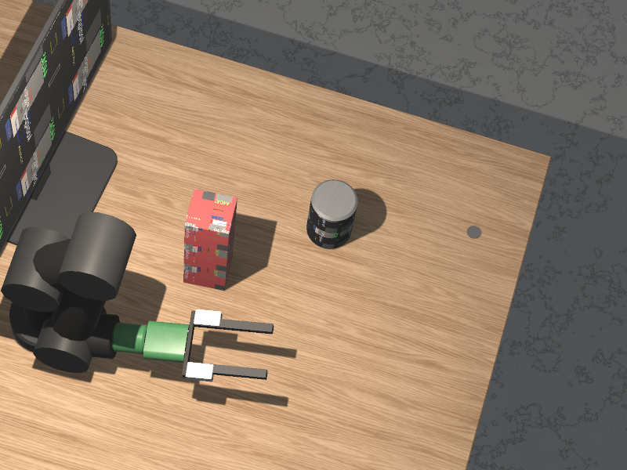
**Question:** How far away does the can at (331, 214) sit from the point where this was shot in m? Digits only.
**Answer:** 2.62

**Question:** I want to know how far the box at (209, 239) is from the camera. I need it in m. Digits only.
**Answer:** 2.51

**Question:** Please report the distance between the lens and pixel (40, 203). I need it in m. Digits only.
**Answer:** 2.70

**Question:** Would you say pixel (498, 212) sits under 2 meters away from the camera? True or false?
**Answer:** False

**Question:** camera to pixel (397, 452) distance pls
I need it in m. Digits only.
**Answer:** 2.57

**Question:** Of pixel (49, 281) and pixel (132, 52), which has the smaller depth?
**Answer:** pixel (49, 281)

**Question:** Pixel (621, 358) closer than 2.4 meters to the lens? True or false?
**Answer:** False

